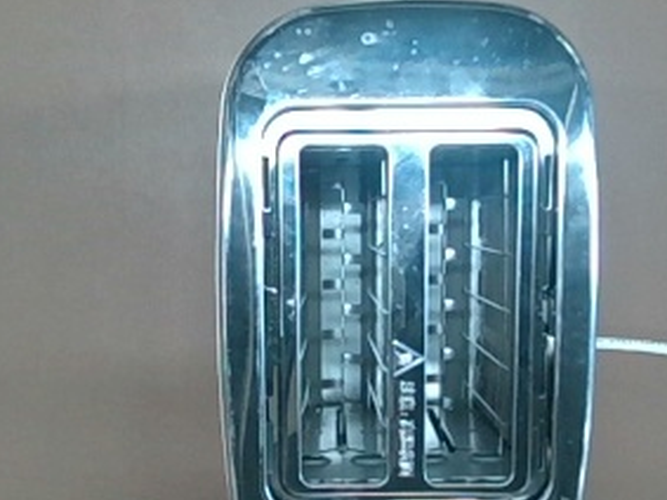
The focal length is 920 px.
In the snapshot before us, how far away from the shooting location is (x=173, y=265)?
0.55m

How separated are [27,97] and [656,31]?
1.227ft

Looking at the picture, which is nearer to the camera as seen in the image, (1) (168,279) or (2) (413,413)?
(2) (413,413)

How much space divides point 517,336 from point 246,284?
0.12m

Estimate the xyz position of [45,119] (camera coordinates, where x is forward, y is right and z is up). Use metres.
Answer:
(0.547, -0.171, 0.077)

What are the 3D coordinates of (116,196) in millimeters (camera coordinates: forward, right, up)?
(549, -130, 31)

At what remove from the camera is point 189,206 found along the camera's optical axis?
55.0 centimetres

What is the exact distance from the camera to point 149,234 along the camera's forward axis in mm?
550

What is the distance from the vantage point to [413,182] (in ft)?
1.22

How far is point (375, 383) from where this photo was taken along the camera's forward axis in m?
0.41

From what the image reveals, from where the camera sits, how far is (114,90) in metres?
0.55

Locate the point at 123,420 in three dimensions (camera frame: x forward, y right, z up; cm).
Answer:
(55.3, -12.9, -10.5)

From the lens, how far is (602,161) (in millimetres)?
554

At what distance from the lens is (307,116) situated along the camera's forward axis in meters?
0.37

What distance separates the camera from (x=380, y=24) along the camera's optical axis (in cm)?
37.1

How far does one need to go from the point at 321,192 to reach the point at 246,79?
6.7 cm

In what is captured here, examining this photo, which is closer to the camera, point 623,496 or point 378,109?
point 378,109

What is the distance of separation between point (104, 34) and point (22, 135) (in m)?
0.08

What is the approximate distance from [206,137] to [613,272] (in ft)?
0.85

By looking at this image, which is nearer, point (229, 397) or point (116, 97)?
point (229, 397)

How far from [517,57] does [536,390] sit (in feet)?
0.45
